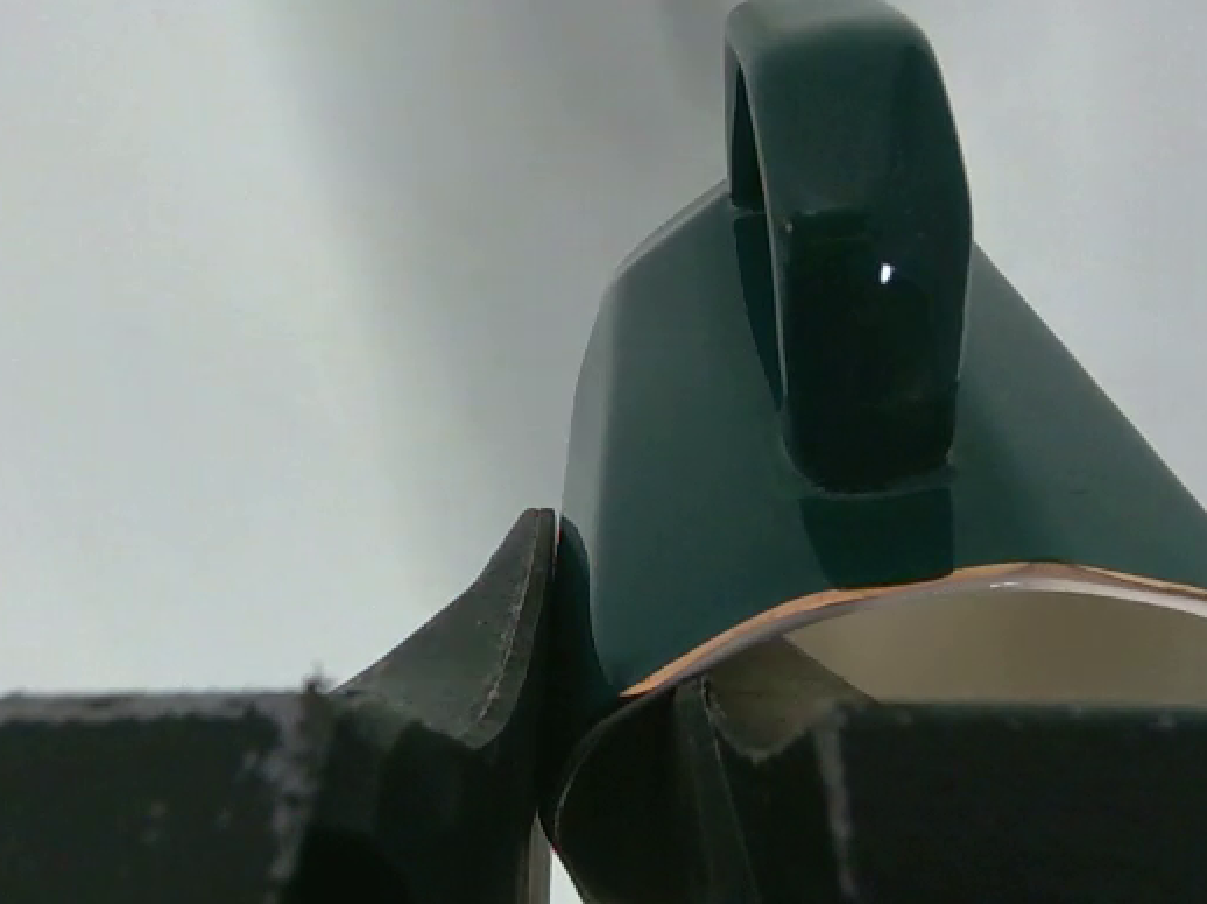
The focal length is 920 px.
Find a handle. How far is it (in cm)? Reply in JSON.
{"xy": [844, 154], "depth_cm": 8.2}
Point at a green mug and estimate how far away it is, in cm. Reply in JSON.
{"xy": [840, 448], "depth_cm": 9.1}
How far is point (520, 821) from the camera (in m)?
0.075
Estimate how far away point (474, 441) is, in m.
0.279
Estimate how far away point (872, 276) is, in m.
0.082
